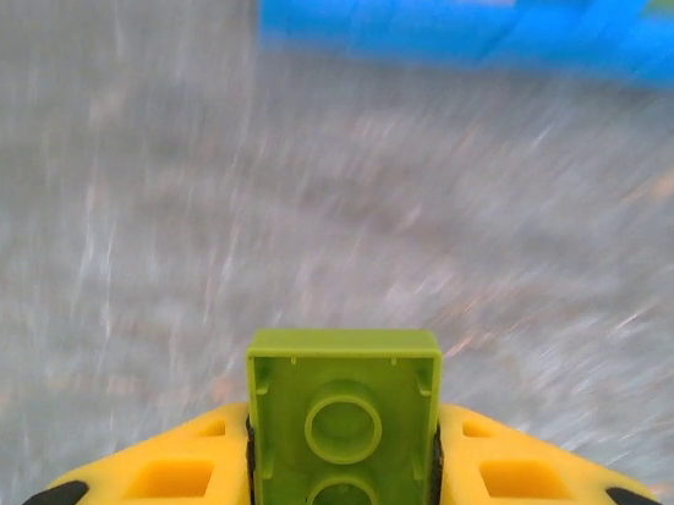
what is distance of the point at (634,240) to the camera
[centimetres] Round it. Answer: 27 cm
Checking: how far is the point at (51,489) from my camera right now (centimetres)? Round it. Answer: 6 cm
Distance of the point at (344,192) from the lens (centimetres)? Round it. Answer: 24 cm
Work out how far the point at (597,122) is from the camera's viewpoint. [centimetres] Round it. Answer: 27 cm
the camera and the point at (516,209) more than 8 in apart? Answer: yep
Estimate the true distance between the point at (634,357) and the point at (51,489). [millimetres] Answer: 281 mm
